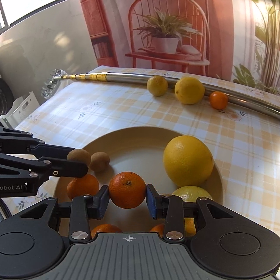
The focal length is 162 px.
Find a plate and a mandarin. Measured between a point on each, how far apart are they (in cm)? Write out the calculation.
Plate: pixel (139, 151), depth ~ 23.2 cm
Mandarin: pixel (127, 190), depth ~ 13.0 cm
Offset across the image ~ 3.6 cm
Depth offset = 23.2 - 13.0 = 10.2 cm
Distance = sqrt(offset across the image**2 + depth offset**2) = sqrt(3.6**2 + 10.2**2) = 10.8 cm
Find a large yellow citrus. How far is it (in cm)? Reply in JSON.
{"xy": [188, 160], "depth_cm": 14.9}
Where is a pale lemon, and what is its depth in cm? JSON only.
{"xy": [192, 192], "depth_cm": 13.2}
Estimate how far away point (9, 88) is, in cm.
107.1
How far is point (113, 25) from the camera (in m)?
0.693
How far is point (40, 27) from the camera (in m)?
0.853
